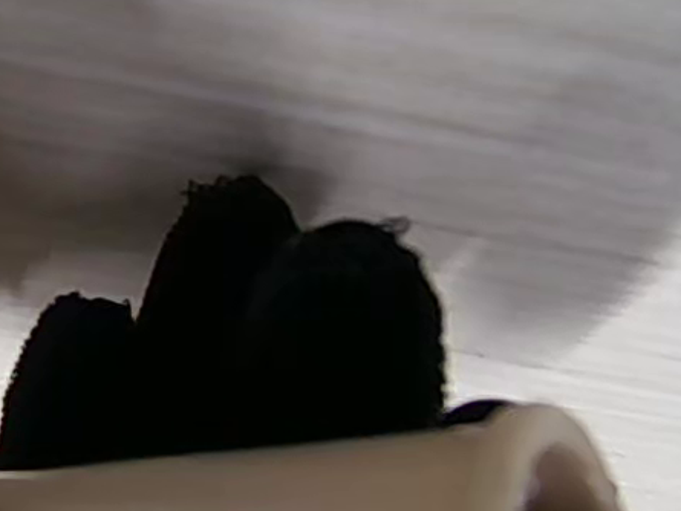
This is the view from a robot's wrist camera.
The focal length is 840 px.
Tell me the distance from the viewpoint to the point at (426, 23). 85 millimetres.
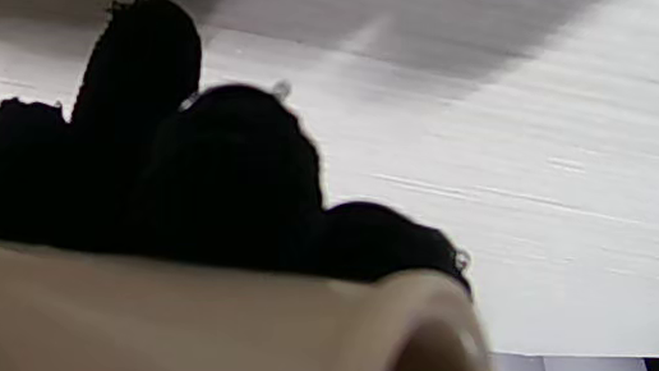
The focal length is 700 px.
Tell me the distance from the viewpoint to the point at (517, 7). 106 millimetres.
